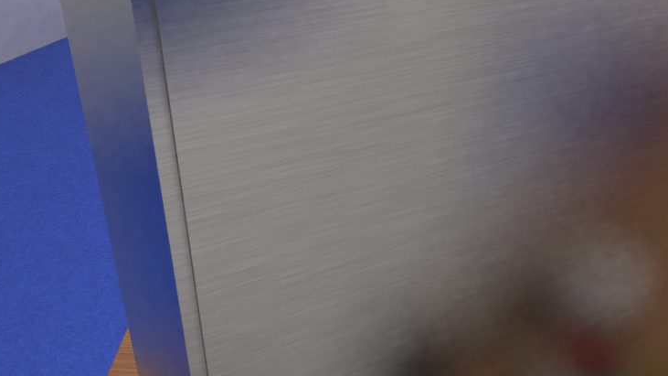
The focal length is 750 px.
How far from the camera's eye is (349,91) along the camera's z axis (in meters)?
0.34

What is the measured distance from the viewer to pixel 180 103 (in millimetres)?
311

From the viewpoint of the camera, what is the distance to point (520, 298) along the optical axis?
18.74 inches

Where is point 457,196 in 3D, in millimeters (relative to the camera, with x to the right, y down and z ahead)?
(67, 4, 407)

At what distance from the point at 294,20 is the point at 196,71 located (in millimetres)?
46

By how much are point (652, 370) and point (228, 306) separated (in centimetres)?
39.0

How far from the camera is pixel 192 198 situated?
335mm

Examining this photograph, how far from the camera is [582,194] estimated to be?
454 mm

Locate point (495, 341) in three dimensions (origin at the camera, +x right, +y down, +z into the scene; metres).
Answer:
(0.105, 0.099, 0.486)

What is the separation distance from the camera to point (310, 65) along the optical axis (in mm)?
329

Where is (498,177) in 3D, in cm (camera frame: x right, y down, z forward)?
(9.1, -0.6, 41.5)

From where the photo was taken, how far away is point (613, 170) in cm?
45.6

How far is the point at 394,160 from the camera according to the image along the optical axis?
376 millimetres

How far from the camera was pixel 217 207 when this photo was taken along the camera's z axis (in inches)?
13.48
